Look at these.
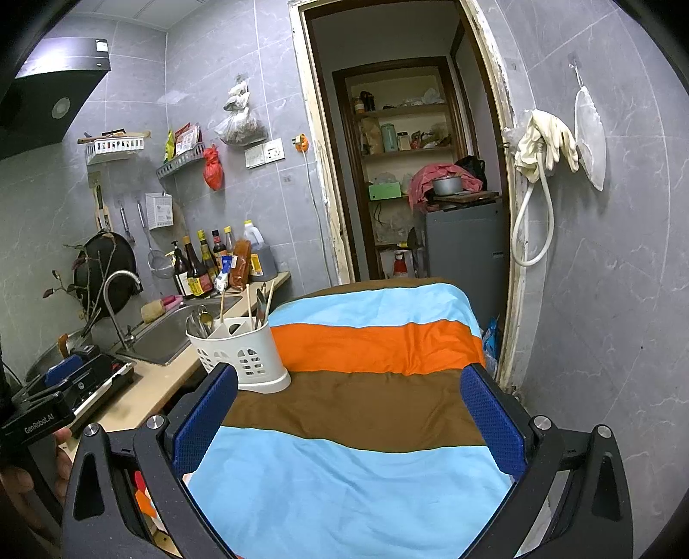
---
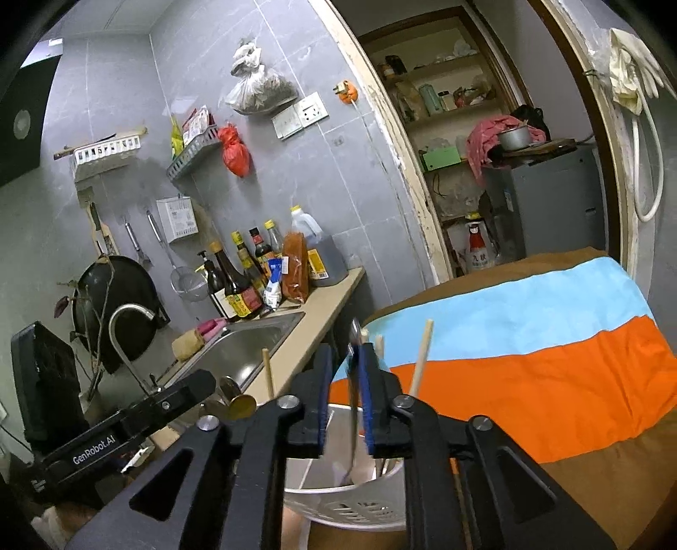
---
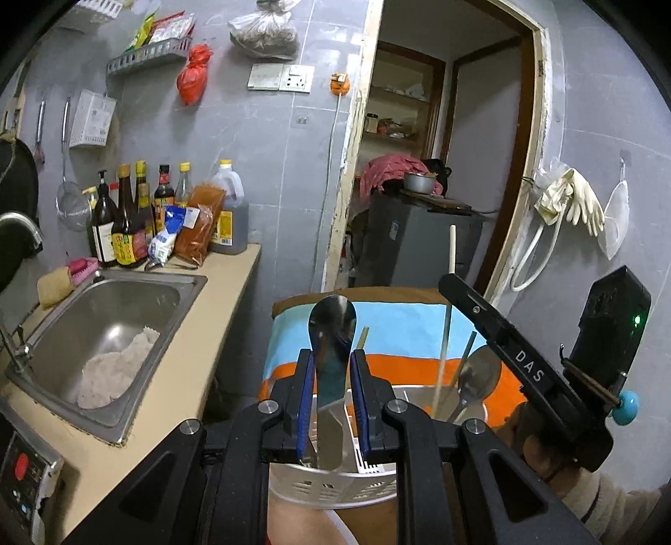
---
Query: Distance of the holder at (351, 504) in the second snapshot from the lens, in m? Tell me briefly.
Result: About 0.120m.
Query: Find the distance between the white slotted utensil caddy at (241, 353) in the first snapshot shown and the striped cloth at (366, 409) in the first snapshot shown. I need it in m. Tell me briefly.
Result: About 0.222m apart.
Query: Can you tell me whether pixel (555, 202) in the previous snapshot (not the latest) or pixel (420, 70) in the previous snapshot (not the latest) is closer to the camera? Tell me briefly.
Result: Looks like pixel (555, 202) in the previous snapshot (not the latest).
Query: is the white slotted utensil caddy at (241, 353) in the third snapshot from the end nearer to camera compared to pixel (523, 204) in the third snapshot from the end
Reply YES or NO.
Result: YES
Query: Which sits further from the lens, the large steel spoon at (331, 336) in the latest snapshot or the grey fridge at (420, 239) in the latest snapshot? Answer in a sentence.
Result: That's the grey fridge.
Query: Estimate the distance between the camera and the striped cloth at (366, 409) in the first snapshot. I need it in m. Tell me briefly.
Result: About 0.371m from the camera.
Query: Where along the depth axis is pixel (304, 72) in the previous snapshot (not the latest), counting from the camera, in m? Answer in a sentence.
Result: It's about 0.565m away.
